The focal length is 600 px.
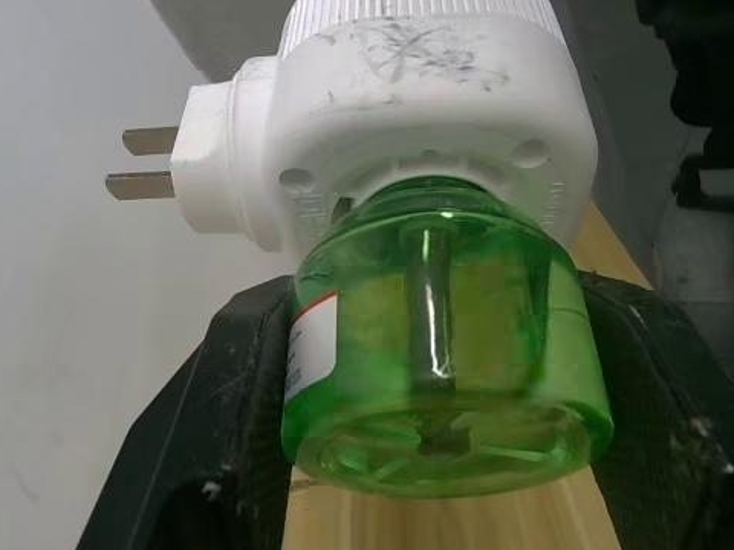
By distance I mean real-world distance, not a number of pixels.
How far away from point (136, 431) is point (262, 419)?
0.043 ft

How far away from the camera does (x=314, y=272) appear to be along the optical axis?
0.249 ft

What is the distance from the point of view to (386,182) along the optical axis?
84mm

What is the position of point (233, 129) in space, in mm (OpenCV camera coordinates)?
(-22, -24, 97)

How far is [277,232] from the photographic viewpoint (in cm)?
9.9

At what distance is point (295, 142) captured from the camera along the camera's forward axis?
8.2 cm

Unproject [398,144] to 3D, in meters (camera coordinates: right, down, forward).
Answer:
(0.004, -0.018, 0.080)

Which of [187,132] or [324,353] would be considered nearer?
[324,353]

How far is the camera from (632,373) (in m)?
0.070

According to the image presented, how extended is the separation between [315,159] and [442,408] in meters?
0.039

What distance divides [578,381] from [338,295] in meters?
0.028

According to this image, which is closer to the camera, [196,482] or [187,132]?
[196,482]

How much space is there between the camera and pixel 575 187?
0.300 feet

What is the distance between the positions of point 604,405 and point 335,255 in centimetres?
3.5

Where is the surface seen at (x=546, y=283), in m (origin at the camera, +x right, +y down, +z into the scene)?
(0.021, 0.001, 0.070)

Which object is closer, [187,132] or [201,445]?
[201,445]

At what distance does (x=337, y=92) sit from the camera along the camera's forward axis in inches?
3.14

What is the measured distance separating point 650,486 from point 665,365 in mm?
14

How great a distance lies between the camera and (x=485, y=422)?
2.63 inches

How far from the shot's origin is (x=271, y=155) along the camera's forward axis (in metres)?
0.086

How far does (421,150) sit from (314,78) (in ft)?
0.059
